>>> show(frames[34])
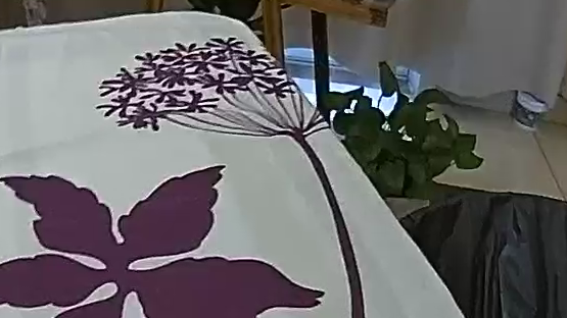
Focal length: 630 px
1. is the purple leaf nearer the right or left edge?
left
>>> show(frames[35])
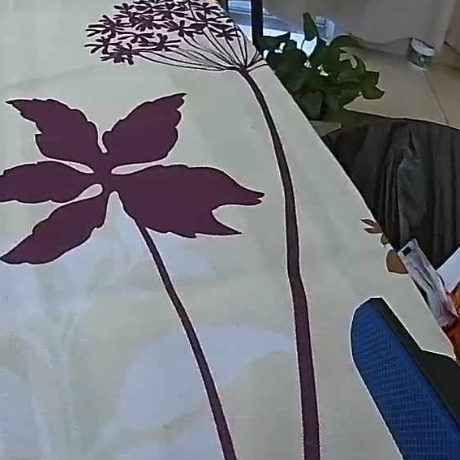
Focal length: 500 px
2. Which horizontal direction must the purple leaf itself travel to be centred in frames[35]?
right
